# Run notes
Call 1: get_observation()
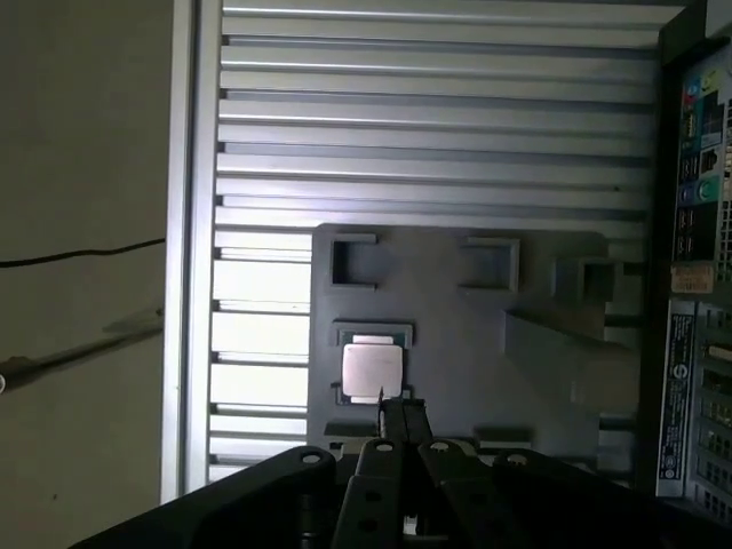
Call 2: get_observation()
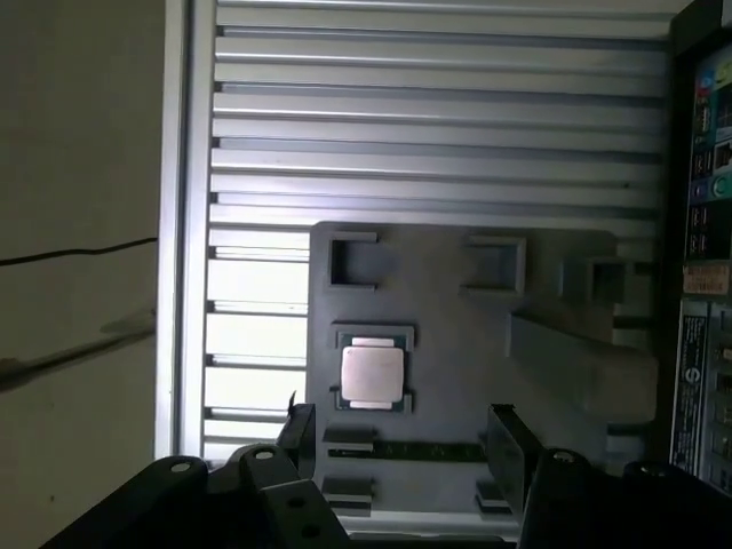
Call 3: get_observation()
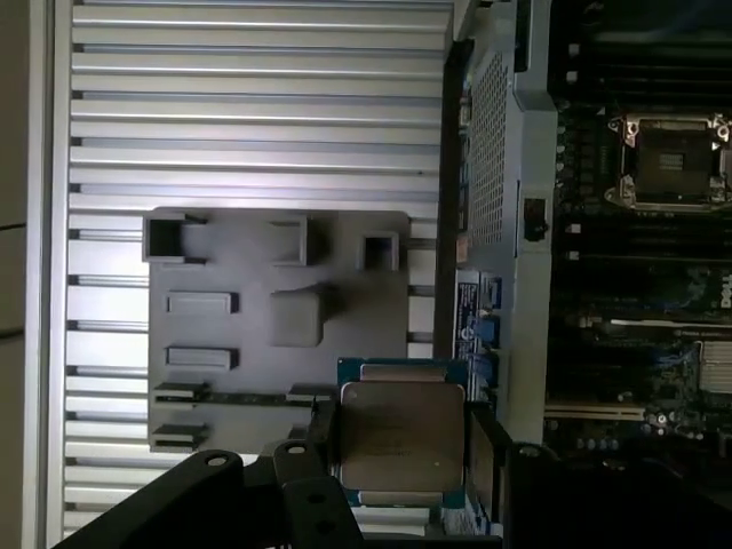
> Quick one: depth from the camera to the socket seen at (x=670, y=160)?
35.2 cm
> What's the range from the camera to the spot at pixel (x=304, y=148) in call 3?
38.1 cm
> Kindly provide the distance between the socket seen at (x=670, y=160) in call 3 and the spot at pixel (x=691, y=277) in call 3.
9.4 cm
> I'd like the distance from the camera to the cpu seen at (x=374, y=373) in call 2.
30.8 cm
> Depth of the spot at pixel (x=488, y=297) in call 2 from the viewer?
32.0 cm
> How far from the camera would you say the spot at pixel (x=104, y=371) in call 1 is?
119.9 cm
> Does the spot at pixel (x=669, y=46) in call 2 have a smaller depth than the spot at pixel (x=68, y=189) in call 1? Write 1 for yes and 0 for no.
1
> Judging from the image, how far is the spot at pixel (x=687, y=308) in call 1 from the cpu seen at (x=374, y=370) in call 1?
22.6 cm
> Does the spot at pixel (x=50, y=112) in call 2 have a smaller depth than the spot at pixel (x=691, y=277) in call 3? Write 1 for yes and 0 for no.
0
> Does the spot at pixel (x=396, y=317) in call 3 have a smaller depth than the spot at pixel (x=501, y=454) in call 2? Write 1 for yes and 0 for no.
0
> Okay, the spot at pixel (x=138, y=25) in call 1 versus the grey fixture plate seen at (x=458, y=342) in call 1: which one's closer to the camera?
the grey fixture plate seen at (x=458, y=342) in call 1
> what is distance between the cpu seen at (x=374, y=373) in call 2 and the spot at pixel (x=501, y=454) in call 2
17.9 cm
